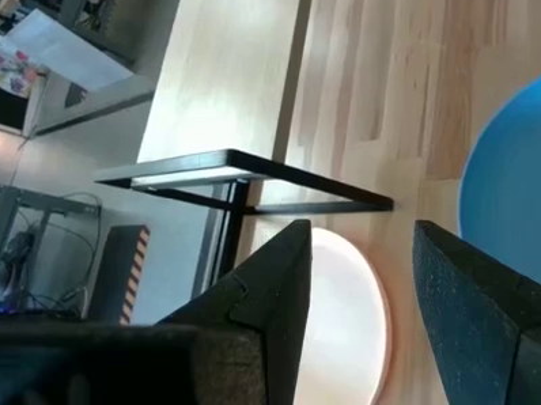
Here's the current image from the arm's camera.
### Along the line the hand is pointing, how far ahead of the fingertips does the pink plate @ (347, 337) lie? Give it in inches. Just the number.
8.3

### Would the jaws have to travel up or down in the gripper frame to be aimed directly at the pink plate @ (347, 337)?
down

